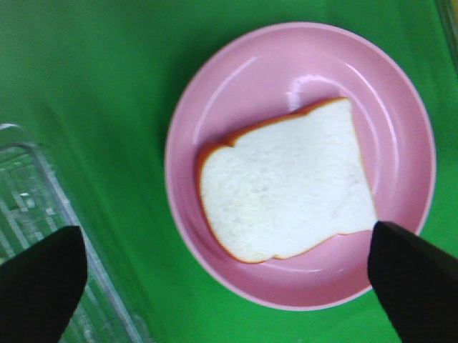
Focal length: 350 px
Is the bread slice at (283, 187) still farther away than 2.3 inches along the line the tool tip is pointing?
yes

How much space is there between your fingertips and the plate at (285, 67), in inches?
7.2 inches

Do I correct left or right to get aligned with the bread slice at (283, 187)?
right

